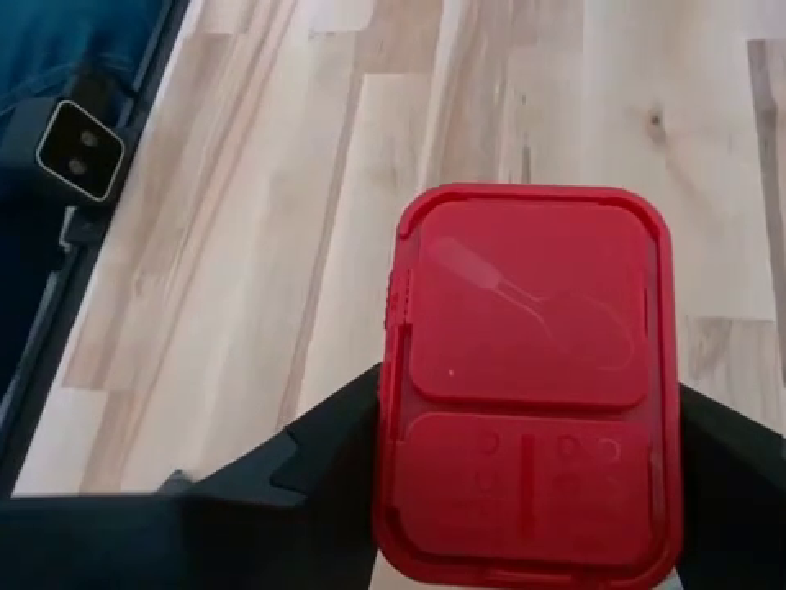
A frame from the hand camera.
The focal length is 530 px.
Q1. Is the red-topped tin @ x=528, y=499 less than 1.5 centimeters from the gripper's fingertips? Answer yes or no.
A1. No

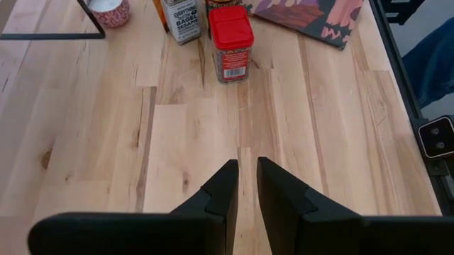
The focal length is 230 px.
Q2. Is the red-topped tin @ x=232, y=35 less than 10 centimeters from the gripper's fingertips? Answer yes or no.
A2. No

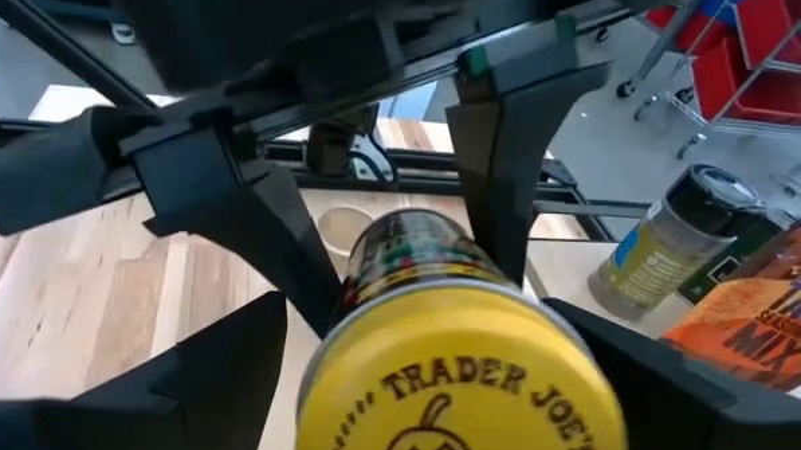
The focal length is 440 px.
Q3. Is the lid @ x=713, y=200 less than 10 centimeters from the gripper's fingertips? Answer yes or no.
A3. No

